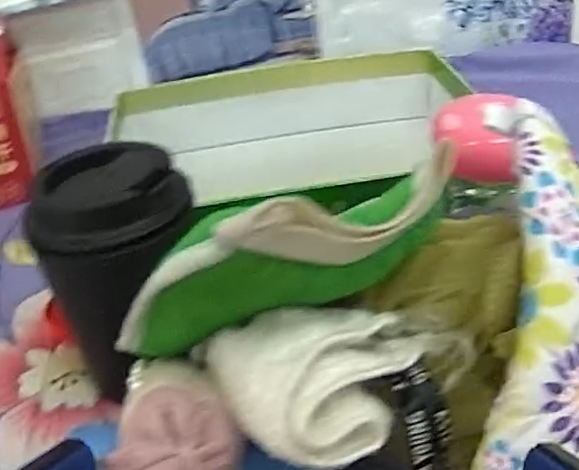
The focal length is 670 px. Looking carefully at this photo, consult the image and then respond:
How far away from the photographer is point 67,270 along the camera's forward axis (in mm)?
290

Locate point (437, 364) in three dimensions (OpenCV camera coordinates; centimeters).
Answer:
(5.3, 4.5, 23.2)

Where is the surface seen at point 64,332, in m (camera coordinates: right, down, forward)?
(-0.129, 0.054, 0.367)

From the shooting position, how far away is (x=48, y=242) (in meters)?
0.29

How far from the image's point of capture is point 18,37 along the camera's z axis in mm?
590

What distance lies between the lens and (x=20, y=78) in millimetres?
550

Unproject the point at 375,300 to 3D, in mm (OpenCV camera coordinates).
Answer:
(32, 25, 251)

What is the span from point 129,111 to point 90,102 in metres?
0.11

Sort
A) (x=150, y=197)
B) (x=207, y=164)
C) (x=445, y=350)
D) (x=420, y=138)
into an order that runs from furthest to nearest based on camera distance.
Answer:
(x=207, y=164) > (x=420, y=138) > (x=150, y=197) > (x=445, y=350)

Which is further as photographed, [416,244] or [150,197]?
[150,197]

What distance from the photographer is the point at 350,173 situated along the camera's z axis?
1.567 feet

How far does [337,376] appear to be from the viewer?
210 mm

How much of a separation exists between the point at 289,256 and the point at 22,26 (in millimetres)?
496

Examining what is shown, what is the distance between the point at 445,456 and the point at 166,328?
0.11 meters

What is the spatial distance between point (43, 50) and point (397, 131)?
0.35 meters

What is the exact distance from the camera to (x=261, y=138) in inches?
23.03

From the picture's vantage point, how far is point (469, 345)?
23.1 cm

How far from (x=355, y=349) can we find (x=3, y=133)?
401 millimetres

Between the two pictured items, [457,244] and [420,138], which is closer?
[457,244]

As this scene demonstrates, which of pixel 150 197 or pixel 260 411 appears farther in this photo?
pixel 150 197

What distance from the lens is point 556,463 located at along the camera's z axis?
0.12 metres

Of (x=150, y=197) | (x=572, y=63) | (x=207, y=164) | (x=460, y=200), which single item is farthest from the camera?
(x=572, y=63)

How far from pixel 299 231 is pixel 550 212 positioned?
94 millimetres
